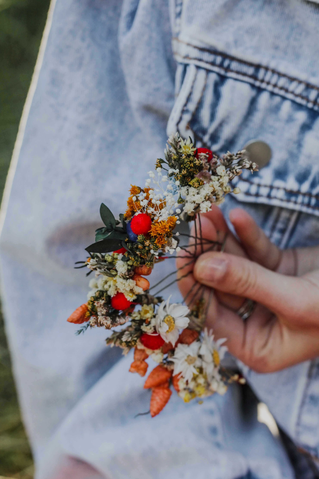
**Determine whether the orange seed pod located at (159, 400) is narrower than 2 cm.
A: Yes B: No**
A: Yes

**how far is it the orange seed pod located at (159, 400) to the white daisy flower located at (212, 354)
A: 3.9 cm B: 7.5 cm C: 14.5 cm D: 2.0 cm**
A: 3.9 cm

**How big is the white daisy flower located at (212, 354) along its longest side?
A: 2.8 cm B: 5.6 cm**
A: 2.8 cm

